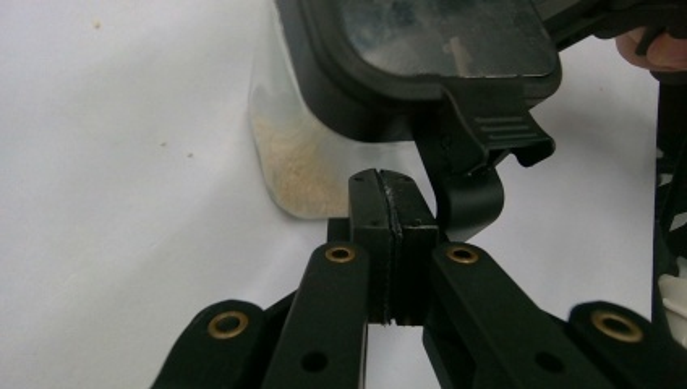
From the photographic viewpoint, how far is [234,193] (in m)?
0.14

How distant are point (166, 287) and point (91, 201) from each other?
0.04 metres

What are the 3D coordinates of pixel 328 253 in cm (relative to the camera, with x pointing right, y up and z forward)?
(-0.3, -1.2, 7.2)

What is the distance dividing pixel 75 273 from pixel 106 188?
31mm

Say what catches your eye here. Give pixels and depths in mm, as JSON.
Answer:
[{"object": "black latch", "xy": [478, 149], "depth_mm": 72}]

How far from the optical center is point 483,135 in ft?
0.24

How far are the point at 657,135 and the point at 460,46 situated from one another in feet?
0.94

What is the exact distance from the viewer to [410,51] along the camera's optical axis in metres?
0.07

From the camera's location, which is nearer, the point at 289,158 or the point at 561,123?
the point at 289,158

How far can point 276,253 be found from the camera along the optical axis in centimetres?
14.1

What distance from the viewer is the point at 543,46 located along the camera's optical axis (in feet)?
0.29

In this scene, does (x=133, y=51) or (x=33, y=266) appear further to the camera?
(x=133, y=51)

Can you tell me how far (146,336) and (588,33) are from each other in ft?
0.62

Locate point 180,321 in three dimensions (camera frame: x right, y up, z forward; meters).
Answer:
(-0.056, -0.044, 0.121)

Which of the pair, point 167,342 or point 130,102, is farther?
point 130,102

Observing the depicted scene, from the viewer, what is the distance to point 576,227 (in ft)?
0.66

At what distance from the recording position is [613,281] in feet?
0.64

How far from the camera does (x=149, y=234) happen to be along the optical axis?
12.8cm
